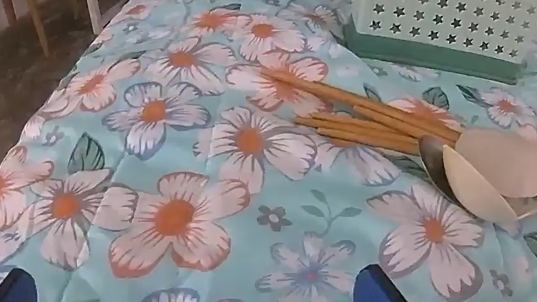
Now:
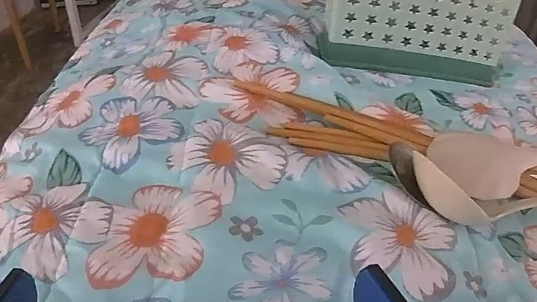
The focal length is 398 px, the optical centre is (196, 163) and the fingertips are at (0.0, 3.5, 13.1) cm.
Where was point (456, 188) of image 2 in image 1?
[486, 184]
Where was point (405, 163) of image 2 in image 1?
[434, 157]
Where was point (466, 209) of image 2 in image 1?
[494, 206]
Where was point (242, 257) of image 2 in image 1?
[270, 248]
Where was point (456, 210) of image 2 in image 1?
[484, 206]
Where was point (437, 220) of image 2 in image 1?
[465, 217]
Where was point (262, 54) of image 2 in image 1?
[289, 42]
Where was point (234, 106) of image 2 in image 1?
[262, 93]
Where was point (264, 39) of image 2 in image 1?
[291, 28]
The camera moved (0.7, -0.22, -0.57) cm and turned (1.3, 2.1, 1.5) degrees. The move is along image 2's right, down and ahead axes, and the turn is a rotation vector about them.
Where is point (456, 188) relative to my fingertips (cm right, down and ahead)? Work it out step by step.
Match in image 1: (486, 184)
Lens distortion: too large to triangulate
Depth ≈ 17.5 cm
Right of the camera ≈ 13.5 cm
Down from the camera ≈ 1.3 cm
Offset = (right, down, depth) - fingertips = (13.5, 1.3, 17.5) - (0.0, 3.5, 13.1) = (13.5, -2.2, 4.4) cm
Would the fingertips close on that exact spot? no
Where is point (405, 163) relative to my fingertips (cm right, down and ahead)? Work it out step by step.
Match in image 1: (434, 157)
Lens distortion: too large to triangulate
Depth ≈ 19.7 cm
Right of the camera ≈ 11.5 cm
Down from the camera ≈ 0.0 cm
Offset = (right, down, depth) - fingertips = (11.5, 0.0, 19.7) - (0.0, 3.5, 13.1) = (11.5, -3.5, 6.6) cm
Would the fingertips close on that exact spot? no
